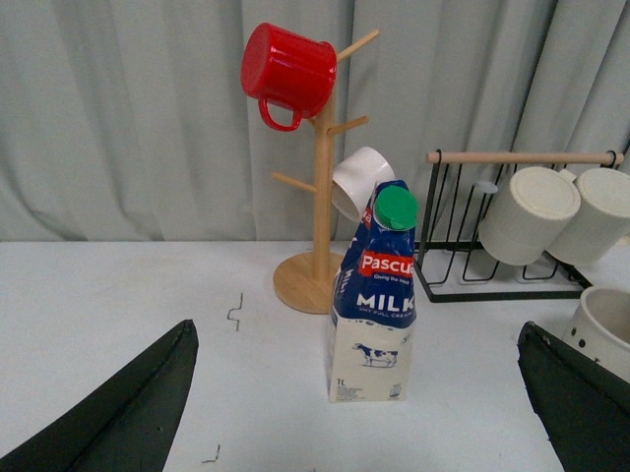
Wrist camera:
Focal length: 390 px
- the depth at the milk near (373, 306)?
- The camera is 299 millimetres from the milk near (373, 306).
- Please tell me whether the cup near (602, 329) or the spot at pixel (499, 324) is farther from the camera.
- That would be the spot at pixel (499, 324).
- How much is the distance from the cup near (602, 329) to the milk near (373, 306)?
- I get 220 millimetres.
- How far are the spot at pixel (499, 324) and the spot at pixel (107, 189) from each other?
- They're about 550 millimetres apart.
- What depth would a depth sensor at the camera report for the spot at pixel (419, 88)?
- That's 481 millimetres.
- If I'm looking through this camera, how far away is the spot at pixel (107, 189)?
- The depth is 550 millimetres.
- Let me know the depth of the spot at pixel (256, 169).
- Around 533 millimetres.
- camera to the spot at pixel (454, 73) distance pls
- Close to 486 millimetres.
